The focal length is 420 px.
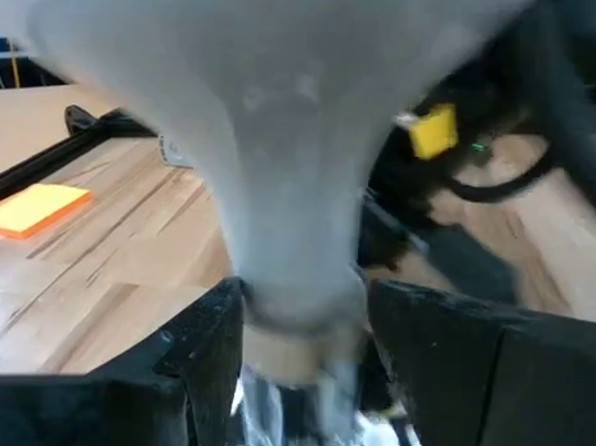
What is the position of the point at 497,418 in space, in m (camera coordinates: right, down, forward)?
(0.031, 0.030, 0.067)

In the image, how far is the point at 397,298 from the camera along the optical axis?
92mm

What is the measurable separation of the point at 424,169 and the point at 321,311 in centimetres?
11.9

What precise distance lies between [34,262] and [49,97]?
65.7 cm

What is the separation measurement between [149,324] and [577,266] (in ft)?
0.781

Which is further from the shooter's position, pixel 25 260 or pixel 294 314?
pixel 25 260

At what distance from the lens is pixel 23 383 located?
0.107 feet

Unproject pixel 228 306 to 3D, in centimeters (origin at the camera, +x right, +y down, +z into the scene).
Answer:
(-1.4, 1.7, 8.4)

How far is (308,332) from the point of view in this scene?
10.0 cm

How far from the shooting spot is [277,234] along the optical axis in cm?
8.8

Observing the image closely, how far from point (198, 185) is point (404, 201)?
0.224 meters

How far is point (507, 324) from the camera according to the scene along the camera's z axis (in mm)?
65

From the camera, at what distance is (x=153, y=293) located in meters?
0.245

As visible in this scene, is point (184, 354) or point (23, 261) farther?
point (23, 261)

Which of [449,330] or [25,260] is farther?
[25,260]

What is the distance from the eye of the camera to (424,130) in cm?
17.5

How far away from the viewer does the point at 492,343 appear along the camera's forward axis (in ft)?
0.220
